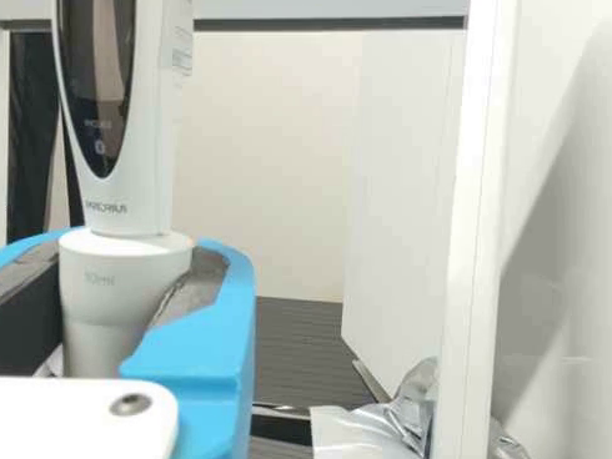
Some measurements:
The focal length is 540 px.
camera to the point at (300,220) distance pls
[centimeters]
approx. 106.3 cm
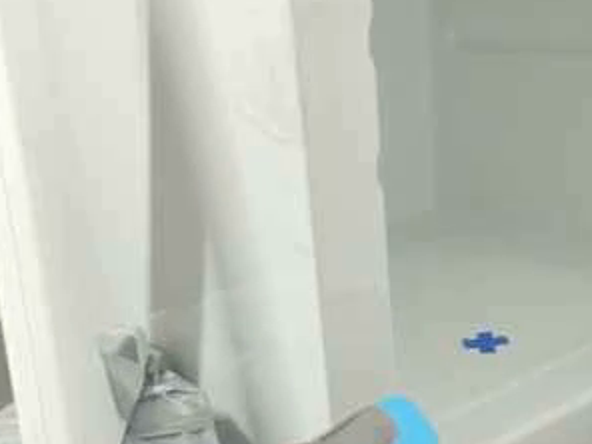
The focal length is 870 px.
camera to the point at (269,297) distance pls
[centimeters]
approx. 34.0 cm
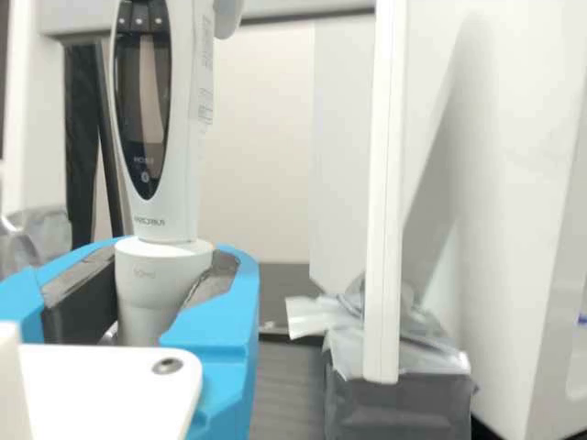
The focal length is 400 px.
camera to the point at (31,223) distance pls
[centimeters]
approx. 30.0 cm
